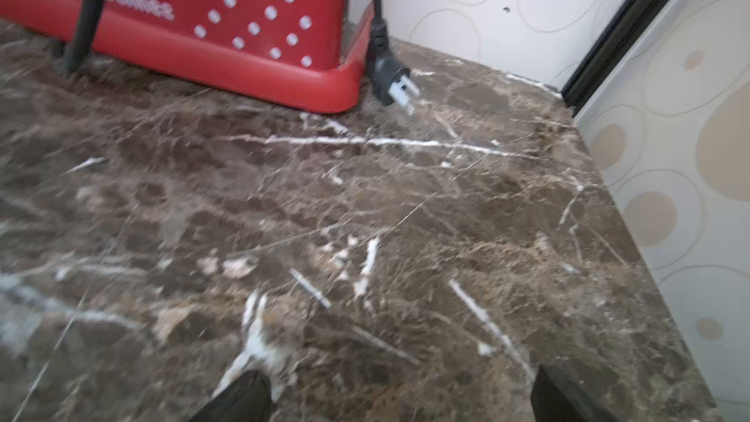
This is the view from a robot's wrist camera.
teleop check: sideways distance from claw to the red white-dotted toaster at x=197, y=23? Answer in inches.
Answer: left: 5 inches
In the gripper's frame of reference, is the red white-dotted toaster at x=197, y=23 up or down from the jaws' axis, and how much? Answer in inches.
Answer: up: 4 inches
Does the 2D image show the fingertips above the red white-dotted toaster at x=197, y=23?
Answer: nope
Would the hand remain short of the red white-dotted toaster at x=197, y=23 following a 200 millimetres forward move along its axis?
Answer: nope
